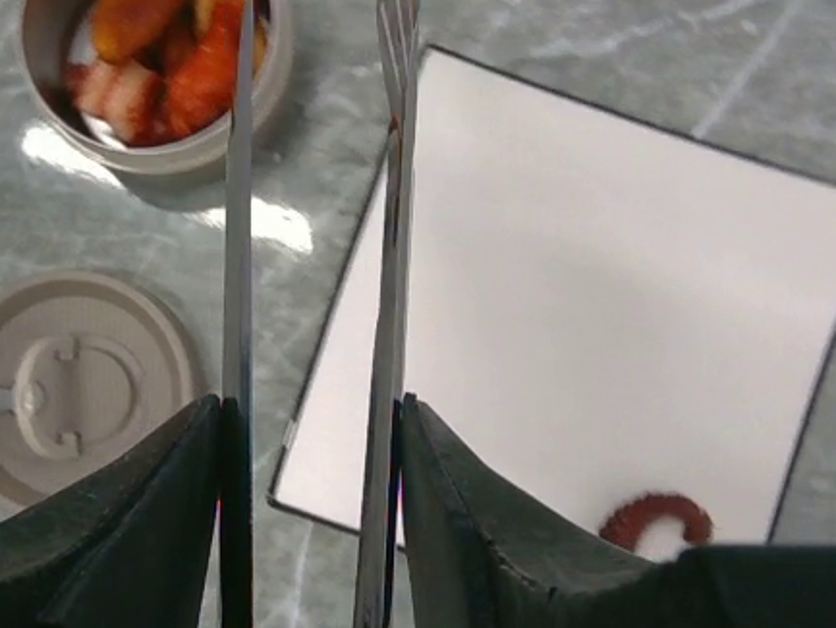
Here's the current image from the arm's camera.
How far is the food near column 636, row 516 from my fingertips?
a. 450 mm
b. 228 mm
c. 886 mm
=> b
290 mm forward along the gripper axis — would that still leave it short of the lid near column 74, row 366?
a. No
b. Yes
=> a
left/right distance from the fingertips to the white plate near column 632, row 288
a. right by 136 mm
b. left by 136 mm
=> a
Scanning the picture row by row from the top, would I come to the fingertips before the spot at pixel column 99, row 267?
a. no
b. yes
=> a
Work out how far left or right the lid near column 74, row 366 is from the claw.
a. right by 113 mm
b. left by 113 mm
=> b
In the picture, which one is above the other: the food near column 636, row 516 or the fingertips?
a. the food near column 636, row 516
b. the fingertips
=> b
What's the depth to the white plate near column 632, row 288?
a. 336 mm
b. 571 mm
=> a
